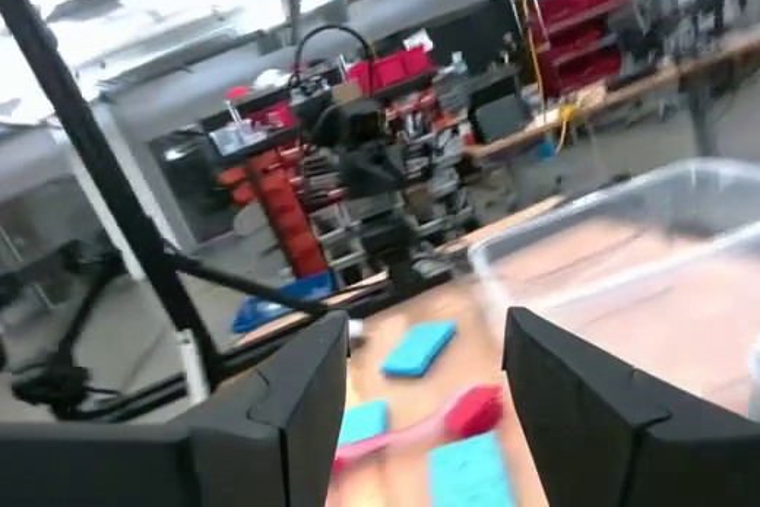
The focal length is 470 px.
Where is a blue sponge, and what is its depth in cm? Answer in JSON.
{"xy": [469, 484], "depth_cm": 38.5}
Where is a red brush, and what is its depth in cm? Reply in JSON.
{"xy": [466, 418], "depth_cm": 44.3}
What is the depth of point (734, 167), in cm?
43.1
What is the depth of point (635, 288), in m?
0.334
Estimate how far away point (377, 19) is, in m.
4.849
